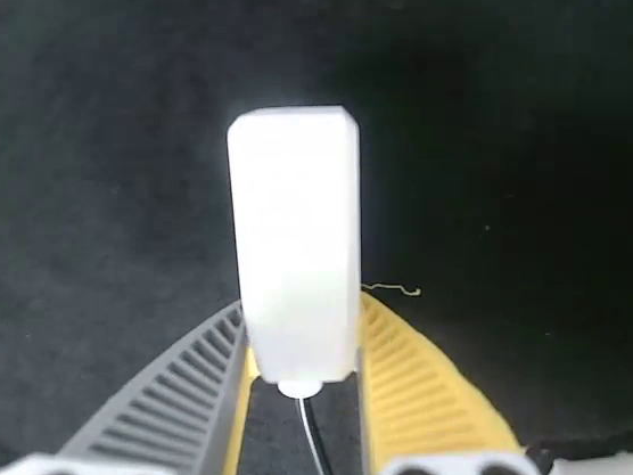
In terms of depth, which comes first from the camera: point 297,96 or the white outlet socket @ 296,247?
white outlet socket @ 296,247

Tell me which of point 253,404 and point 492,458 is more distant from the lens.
point 253,404

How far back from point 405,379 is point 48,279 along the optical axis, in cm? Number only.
5.4

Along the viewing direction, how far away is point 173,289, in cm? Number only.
14.7

